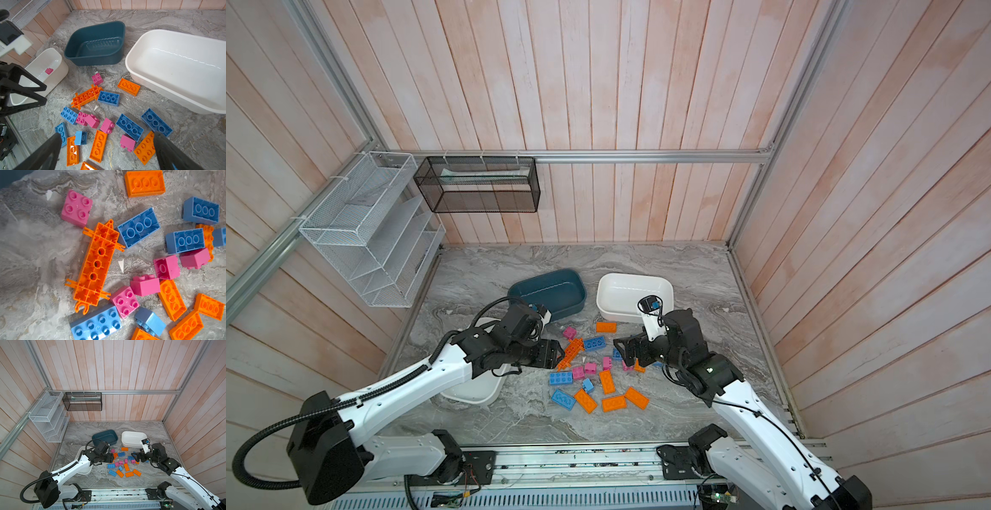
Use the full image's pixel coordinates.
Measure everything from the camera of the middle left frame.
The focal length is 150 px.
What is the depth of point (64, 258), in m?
0.200
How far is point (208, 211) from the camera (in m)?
0.262
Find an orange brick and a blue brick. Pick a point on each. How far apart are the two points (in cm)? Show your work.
Orange brick: at (145, 183), depth ≈ 23.3 cm
Blue brick: at (138, 227), depth ≈ 22.2 cm
Offset across the image ≈ 6.9 cm
Depth offset = 23.3 - 22.2 = 1.1 cm
Distance = √(offset across the image² + depth offset²) = √(6.9² + 1.1²) = 7.0 cm
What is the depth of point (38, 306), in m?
0.189
